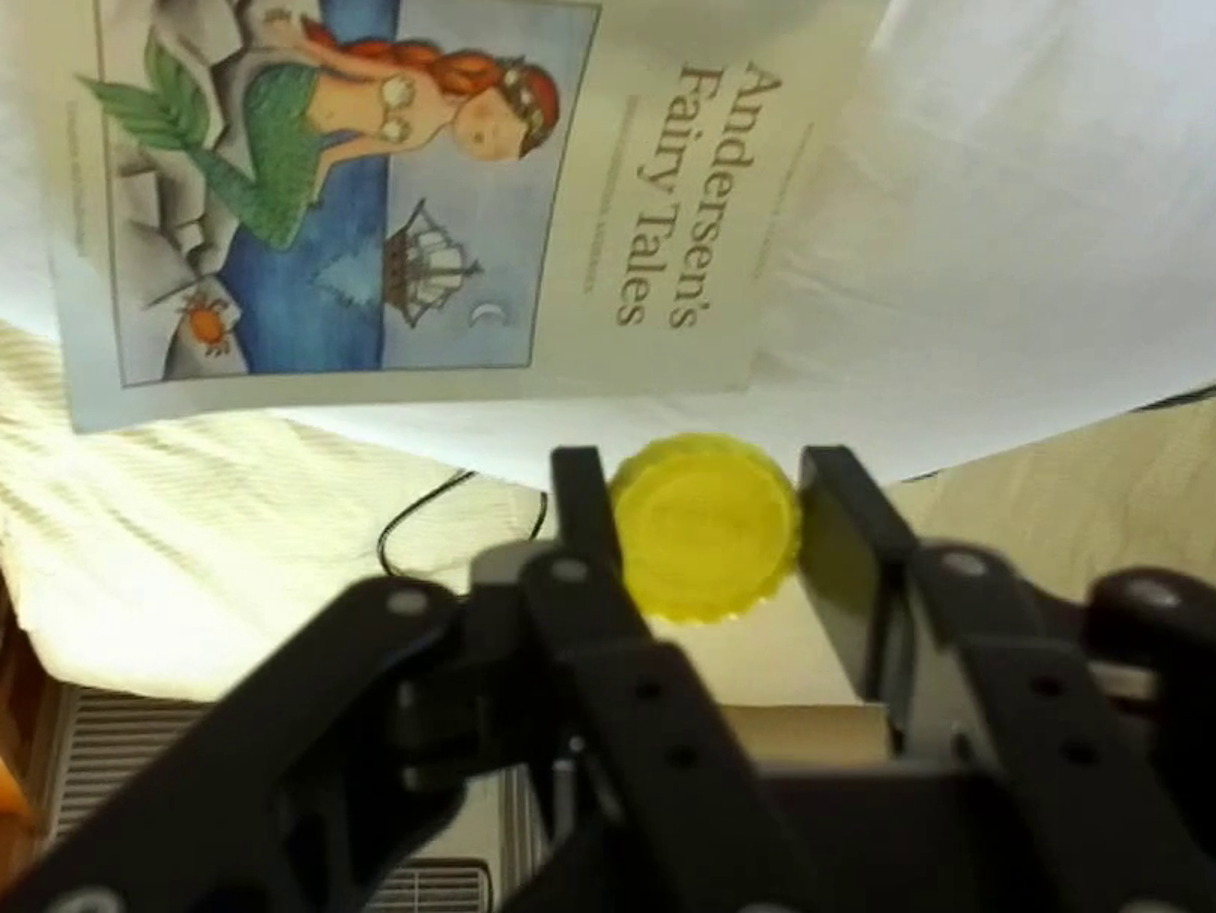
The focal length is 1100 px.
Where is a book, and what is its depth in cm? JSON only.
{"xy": [656, 358], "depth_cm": 33.5}
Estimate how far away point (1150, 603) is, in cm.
11.7
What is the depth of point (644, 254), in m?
0.31
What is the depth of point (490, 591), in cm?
13.0
